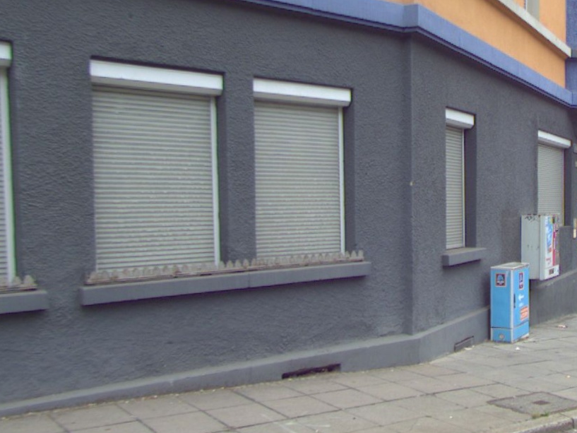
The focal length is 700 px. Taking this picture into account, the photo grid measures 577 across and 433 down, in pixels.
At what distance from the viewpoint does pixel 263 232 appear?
23.0 ft

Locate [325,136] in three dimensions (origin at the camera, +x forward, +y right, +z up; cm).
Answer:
(743, 40, 80)

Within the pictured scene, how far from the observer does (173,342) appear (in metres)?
6.27

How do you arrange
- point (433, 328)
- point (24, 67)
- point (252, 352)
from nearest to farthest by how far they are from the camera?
1. point (24, 67)
2. point (252, 352)
3. point (433, 328)

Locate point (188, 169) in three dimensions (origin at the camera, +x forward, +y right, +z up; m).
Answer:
(6.62, -0.89, 0.41)

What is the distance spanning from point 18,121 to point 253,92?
2054 millimetres

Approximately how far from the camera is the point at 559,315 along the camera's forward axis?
12557 mm

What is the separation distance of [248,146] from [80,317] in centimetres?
209

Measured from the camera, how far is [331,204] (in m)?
7.46

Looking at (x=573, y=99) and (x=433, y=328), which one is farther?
(x=573, y=99)

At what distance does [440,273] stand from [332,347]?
188cm

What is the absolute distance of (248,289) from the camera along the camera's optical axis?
660 cm

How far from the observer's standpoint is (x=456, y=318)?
28.5ft

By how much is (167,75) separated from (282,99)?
119 centimetres

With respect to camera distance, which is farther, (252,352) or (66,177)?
(252,352)

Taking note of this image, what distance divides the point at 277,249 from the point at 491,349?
3.36m

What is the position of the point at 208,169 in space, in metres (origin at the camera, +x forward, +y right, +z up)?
(6.72, -0.72, 0.42)

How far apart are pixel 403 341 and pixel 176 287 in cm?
270

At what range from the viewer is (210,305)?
6484 millimetres

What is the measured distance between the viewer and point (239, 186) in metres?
6.66

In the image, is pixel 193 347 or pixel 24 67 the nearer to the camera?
pixel 24 67

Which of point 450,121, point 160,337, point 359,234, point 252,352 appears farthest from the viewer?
point 450,121

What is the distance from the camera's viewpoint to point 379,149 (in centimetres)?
755
